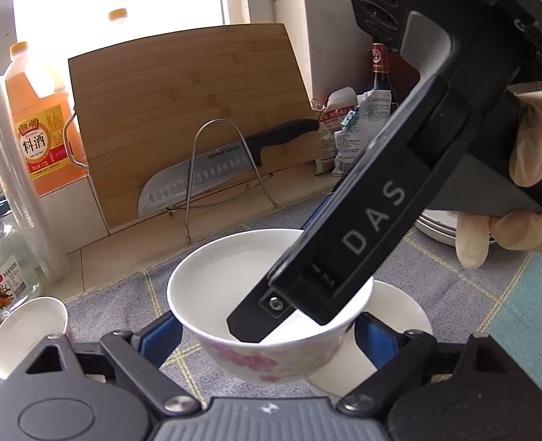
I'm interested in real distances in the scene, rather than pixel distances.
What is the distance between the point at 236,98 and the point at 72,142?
0.826ft

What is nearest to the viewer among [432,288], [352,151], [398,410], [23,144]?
[398,410]

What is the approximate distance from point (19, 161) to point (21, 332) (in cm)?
21.0

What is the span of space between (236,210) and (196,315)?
0.320 meters

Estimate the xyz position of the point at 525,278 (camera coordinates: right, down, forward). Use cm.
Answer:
(31.5, 6.4, 27.2)

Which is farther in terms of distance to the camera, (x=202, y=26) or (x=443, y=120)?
(x=202, y=26)

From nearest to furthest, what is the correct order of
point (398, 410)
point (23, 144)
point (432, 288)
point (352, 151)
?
point (398, 410)
point (432, 288)
point (23, 144)
point (352, 151)

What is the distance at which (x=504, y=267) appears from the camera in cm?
29.4

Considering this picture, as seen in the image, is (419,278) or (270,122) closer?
(419,278)

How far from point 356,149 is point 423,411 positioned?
1.688 feet

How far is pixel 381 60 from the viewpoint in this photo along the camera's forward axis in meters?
0.484

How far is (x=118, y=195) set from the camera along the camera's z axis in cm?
35.2

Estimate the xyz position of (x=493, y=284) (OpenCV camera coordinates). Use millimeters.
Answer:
(257, 69, 274)

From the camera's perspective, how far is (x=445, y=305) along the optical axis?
0.866ft

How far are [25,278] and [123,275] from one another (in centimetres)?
15.1

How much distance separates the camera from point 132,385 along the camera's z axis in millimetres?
64

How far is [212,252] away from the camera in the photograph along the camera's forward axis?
184 millimetres

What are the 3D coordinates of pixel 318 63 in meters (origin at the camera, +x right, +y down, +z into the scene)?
(0.093, -0.309, 0.533)

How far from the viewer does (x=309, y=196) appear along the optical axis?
48.0 cm

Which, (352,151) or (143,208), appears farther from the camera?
(352,151)

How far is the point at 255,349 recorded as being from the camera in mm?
104

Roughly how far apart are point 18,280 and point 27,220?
0.267 ft

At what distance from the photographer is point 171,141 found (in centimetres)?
37.9
